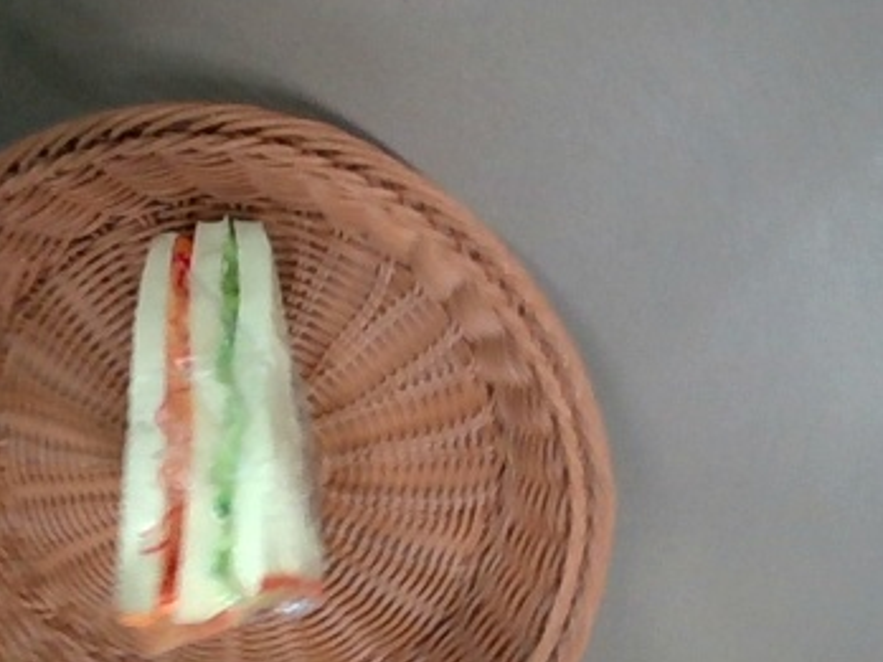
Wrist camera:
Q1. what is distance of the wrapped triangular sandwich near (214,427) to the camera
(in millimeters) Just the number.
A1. 317

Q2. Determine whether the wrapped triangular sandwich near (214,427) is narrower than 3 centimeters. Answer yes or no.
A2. no

